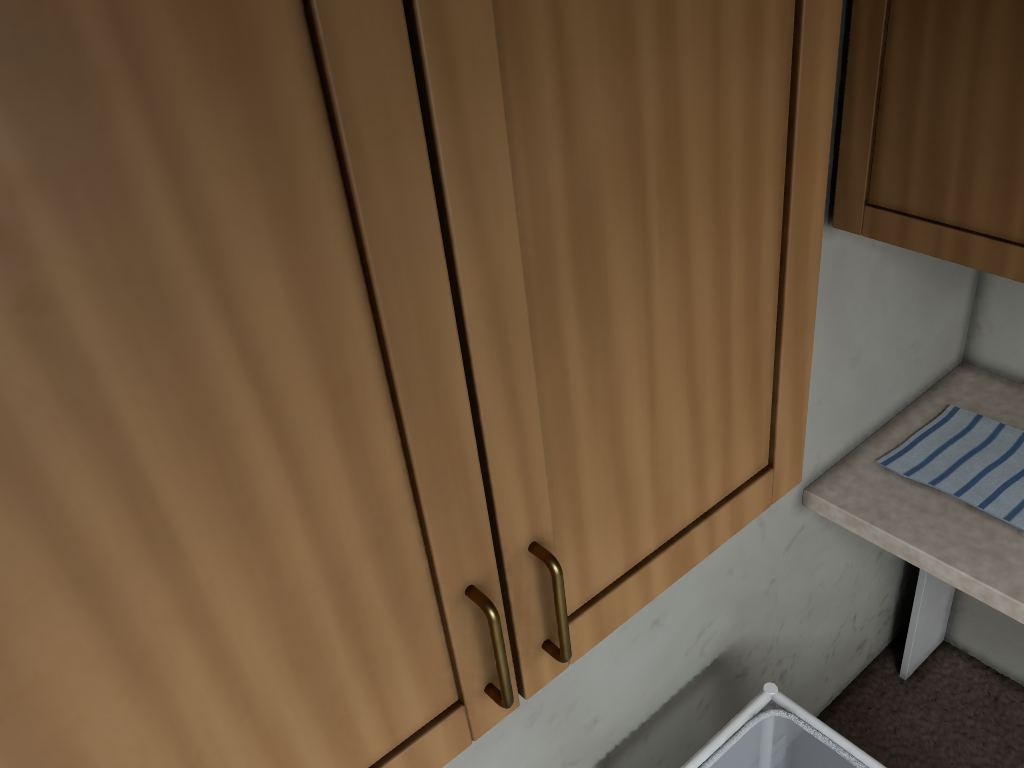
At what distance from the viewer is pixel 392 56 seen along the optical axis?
0.505m

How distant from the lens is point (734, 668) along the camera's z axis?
2.015m

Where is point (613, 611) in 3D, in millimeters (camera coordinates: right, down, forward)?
(97, 217, 877)

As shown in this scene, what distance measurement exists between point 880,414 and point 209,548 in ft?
5.774

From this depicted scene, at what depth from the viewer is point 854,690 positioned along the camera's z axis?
2543 millimetres

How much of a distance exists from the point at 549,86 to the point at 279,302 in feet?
0.736

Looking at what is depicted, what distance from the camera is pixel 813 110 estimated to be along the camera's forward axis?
0.782 metres

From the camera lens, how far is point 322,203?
519 mm

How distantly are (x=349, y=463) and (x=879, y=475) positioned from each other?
1571mm

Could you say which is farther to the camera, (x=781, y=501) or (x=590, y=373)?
(x=781, y=501)

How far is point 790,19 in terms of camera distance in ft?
2.386

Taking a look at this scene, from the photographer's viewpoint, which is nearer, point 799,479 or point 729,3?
point 729,3

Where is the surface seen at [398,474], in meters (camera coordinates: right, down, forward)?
(-0.078, 0.062, 0.636)

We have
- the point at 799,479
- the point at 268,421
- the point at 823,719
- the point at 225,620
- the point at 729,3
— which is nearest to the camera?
the point at 268,421

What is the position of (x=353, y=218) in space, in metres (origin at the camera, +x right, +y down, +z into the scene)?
(-0.092, -0.096, 0.535)

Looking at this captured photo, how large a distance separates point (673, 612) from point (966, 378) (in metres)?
0.966

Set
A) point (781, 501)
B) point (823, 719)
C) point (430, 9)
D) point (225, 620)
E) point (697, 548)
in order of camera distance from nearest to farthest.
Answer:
1. point (430, 9)
2. point (225, 620)
3. point (697, 548)
4. point (781, 501)
5. point (823, 719)

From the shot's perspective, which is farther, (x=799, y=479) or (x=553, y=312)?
(x=799, y=479)

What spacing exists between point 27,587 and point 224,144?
256 millimetres

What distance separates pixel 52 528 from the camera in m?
0.487

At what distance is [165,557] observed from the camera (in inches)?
21.22

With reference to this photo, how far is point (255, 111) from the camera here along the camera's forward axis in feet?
1.553

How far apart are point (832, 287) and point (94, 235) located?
1.452 metres
